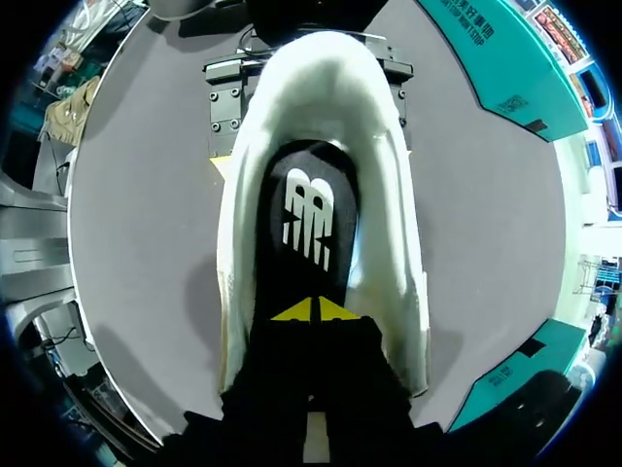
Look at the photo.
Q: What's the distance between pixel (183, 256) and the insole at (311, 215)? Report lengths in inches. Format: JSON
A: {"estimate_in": 5}
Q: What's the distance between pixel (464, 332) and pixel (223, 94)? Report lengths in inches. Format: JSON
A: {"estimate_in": 12}
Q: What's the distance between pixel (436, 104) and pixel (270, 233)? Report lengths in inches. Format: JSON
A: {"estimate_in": 8}
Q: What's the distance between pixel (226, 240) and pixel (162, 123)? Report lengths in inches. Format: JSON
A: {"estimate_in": 7}
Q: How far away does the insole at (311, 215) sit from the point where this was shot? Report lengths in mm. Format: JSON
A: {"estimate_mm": 120}
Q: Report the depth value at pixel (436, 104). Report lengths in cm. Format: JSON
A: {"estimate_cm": 17}
